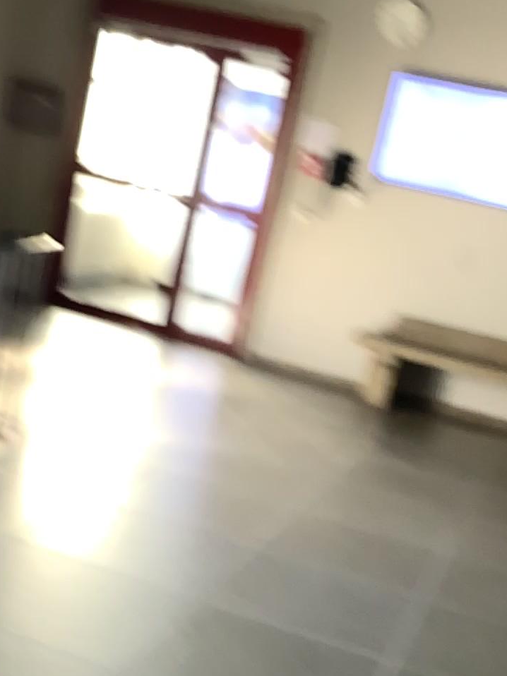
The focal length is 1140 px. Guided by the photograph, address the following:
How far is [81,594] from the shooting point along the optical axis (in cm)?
360

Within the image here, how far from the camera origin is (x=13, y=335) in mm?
4731

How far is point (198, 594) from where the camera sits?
12.5 ft

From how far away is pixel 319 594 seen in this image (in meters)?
4.06
